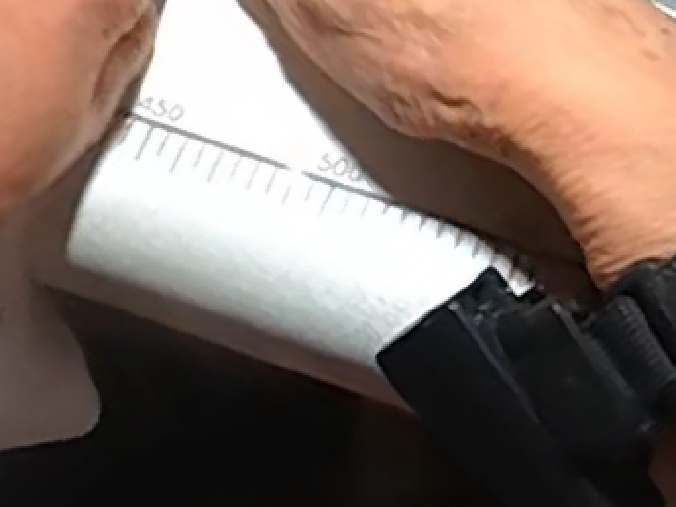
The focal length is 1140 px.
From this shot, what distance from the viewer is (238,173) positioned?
11.63 inches

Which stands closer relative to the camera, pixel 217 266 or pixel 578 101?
pixel 578 101

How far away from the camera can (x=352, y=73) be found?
10.47 inches

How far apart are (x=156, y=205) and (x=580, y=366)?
0.12m

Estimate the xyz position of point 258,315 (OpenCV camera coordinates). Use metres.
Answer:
(-0.020, 0.016, 0.293)

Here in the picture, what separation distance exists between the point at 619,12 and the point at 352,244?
8.8 cm

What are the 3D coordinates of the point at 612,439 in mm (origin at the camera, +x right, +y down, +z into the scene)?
(57, 38, 234)

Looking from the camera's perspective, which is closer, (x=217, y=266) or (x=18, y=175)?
(x=18, y=175)

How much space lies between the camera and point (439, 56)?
0.25 m

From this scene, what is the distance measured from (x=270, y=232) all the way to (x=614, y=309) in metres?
0.10

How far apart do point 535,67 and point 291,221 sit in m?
0.08

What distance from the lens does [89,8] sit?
247 mm

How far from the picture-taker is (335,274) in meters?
0.29

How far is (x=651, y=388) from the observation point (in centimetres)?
23.0

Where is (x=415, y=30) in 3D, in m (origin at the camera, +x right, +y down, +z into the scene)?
(0.017, -0.050, 0.252)

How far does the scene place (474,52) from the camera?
246 mm

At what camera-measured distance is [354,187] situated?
0.29 meters

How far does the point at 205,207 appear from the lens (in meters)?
0.29

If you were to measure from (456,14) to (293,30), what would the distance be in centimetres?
5.4
